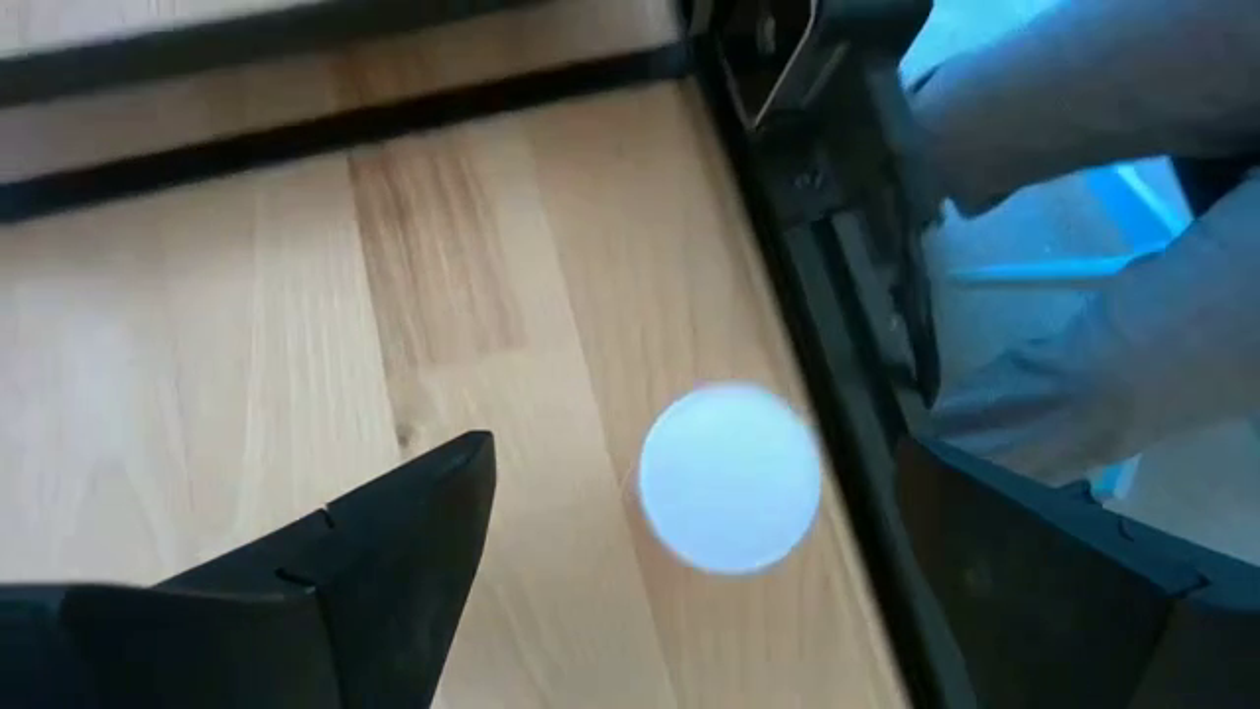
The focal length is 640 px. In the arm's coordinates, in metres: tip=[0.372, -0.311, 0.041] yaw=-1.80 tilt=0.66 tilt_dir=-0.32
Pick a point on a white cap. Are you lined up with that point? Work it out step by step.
White cap: at (729, 479)
Spot straight below the gripper: (694, 472)
Offset right in the picture ≈ 0.001 m
Offset up in the picture ≈ -0.005 m
Picture right, in the arm's axes = (cos(yaw), sin(yaw)) = (cos(-1.80), sin(-1.80)) = (-0.227, -0.974)
Picture up, in the arm's axes = (-sin(yaw), cos(yaw)) = (0.974, -0.227)
Move = offset right * picture right + offset up * picture up = 0.001 * (-0.227, -0.974) + (-0.005) * (0.974, -0.227) = (-0.005, 0.000) m
Target = tip + move = (0.372, -0.311) + (-0.005, 0.000) = (0.367, -0.311) m
Distance to move = sqrt((-0.005)^2 + 0.000^2) = 0.005 m
Lined up (within 0.02 m)? 0.005 < 0.02, so yes
